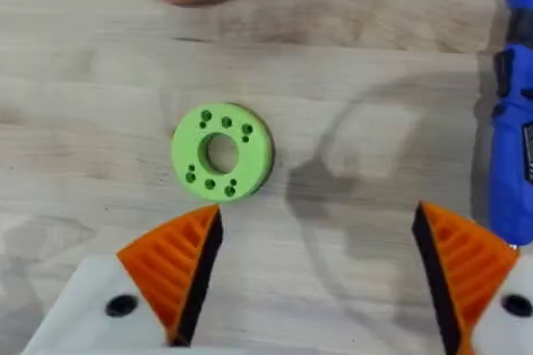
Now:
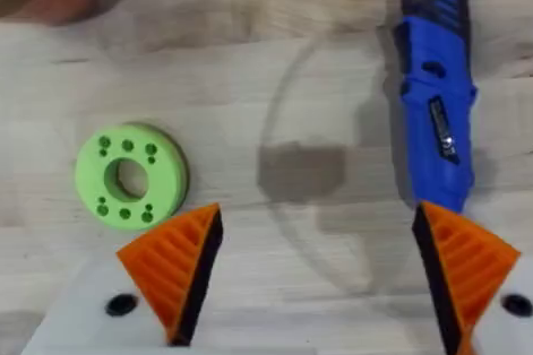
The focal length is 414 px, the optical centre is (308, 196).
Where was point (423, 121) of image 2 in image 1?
[513, 143]
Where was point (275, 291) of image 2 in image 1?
[331, 285]
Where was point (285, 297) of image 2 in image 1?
[340, 293]
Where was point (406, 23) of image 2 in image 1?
[511, 50]
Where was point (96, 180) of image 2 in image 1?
[191, 149]
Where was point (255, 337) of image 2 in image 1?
[302, 327]
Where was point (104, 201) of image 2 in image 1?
[193, 170]
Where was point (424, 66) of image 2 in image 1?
[523, 92]
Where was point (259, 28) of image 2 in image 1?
[366, 36]
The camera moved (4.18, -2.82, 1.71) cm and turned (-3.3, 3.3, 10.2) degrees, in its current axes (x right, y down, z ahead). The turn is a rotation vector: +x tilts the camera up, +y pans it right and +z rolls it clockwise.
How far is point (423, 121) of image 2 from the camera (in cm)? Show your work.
Same point in image 1: (513, 143)
Lens distortion: small
Corrected for the turn = (513, 143) rotated by (3.3, -3.3, -10.2) degrees = (472, 87)
Disparity in x = 472 - 423 = 49 px
Pixels from centre = 472 - 308 = 164 px
Depth = (focal length * move right - pixels from centre * move ahead) / disparity = (414 * 4.18 - 164 * 1.71) / 49 = (1730.52 - 280.44) / 49 = 1450.08 / 49 = 29.6 cm
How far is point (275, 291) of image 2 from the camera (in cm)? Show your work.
Same point in image 1: (331, 285)
Lens distortion: small
Corrected for the turn = (331, 285) rotated by (3.3, -3.3, -10.2) degrees = (320, 257)
Disparity in x = 320 - 275 = 45 px
Pixels from centre = 320 - 308 = 12 px
Depth = (focal length * move right - pixels from centre * move ahead) / disparity = (414 * 4.18 - 12 * 1.71) / 45 = (1730.52 - 20.52) / 45 = 1710 / 45 = 38.0 cm
